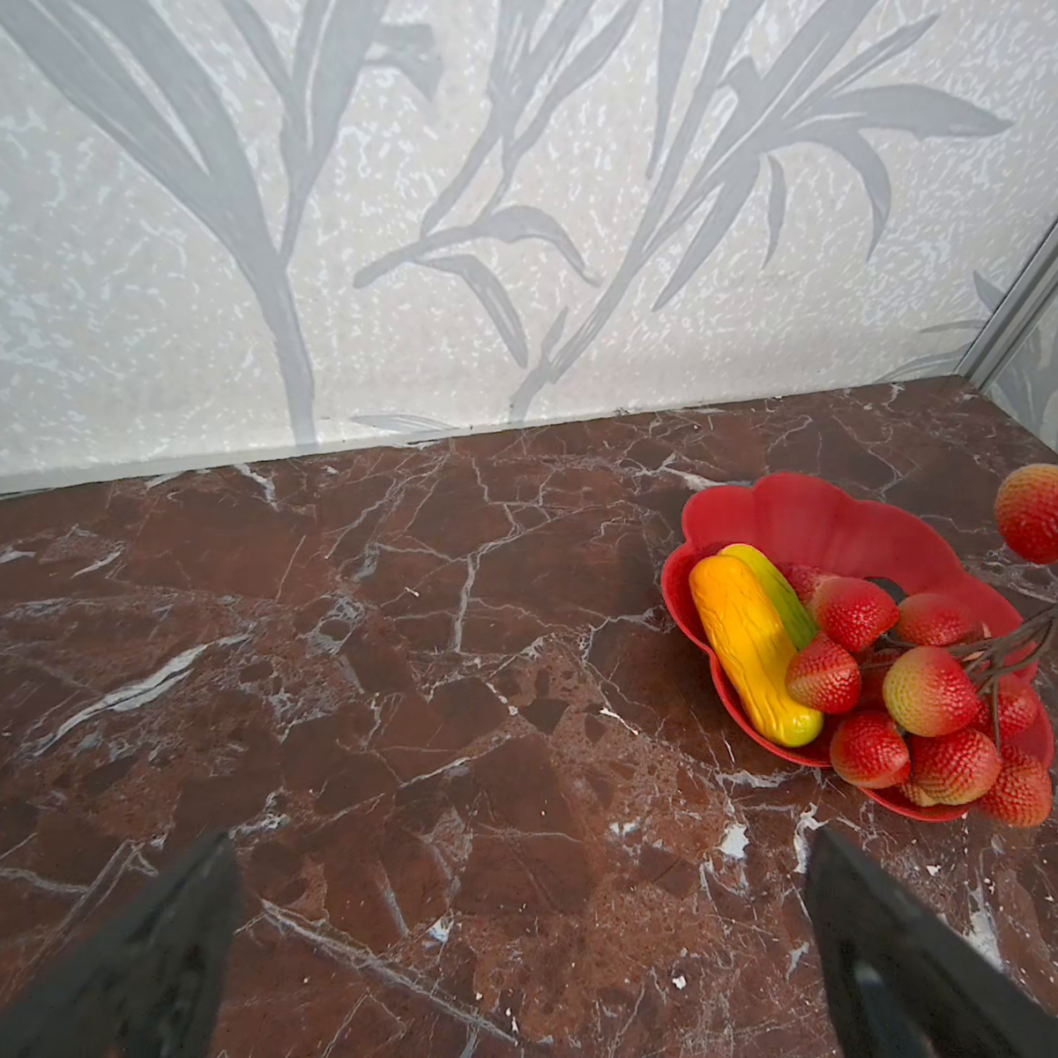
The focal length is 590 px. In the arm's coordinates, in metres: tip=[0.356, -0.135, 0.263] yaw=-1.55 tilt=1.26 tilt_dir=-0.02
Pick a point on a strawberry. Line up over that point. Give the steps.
Strawberry: pixel (1057, 516)
Going straight down, the gripper lands: below the picture
Offset right in the picture ≈ 0.227 m
Offset up in the picture ≈ 0.141 m
Picture right, in the arm's axes = (cos(yaw), sin(yaw)) = (cos(-1.55), sin(-1.55)) = (0.021, -1.000)
Picture up, in the arm's axes = (-sin(yaw), cos(yaw)) = (1.000, 0.021)
Move = offset right × picture right + offset up × picture up = 0.227 × (0.021, -1.000) + 0.141 × (1.000, 0.021) = (0.146, -0.224) m
New position = tip + move = (0.356, -0.135) + (0.146, -0.224) = (0.502, -0.359) m
Length of the move = √(0.146² + (-0.224)²) = 0.267 m
Already lined up (within 0.02 m)? 0.267 ≥ 0.02, so no
